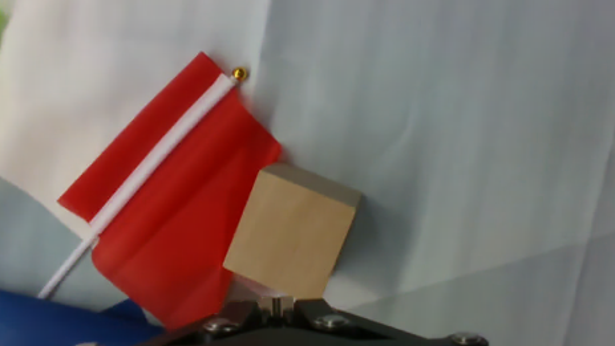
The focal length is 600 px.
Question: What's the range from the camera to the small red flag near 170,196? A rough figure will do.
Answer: 39 cm.

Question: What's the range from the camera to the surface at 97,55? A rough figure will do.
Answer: 39 cm.

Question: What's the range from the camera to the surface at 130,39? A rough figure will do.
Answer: 39 cm.

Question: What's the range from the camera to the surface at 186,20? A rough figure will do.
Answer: 38 cm.

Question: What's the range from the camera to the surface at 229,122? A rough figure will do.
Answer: 38 cm.

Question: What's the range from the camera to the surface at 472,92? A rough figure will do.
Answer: 37 cm.

